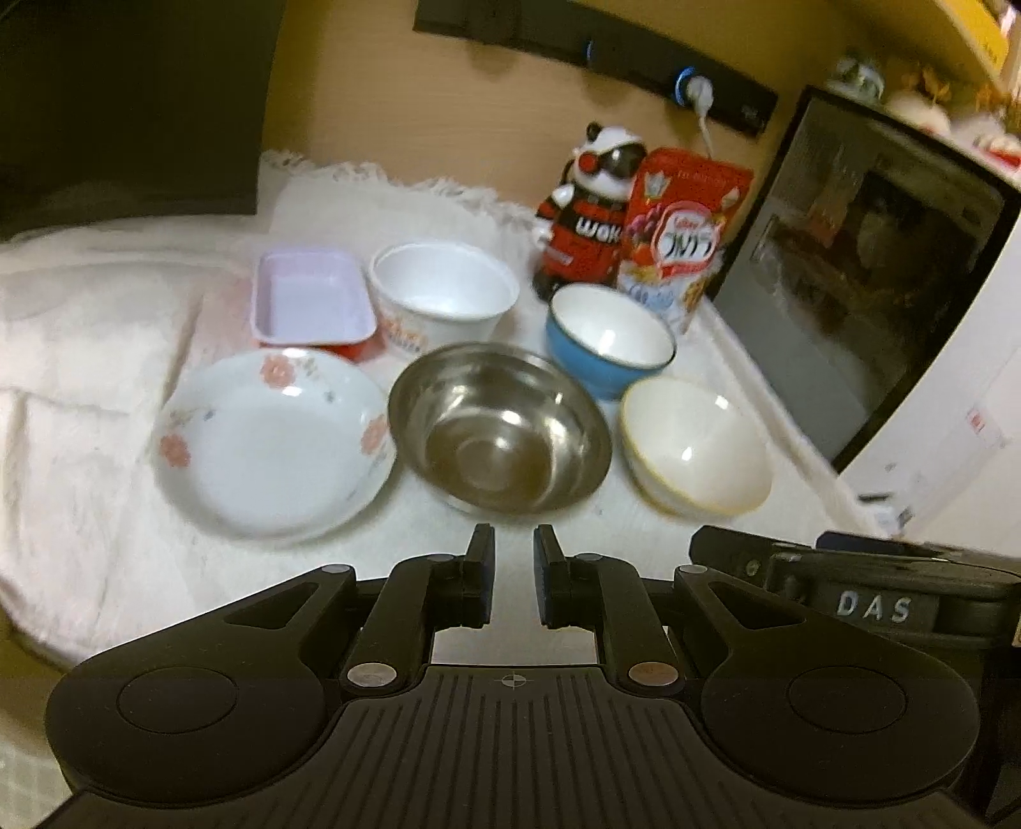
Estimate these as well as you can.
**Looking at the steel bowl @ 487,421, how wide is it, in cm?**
Approximately 17.7 cm.

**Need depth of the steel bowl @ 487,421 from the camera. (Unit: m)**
0.430 m.

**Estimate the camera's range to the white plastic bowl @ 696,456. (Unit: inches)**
I'd estimate 17.8 in.

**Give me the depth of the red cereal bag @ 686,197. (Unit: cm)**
Around 52.6 cm.

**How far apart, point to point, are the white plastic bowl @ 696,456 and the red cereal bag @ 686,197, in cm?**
32.8 cm or so.

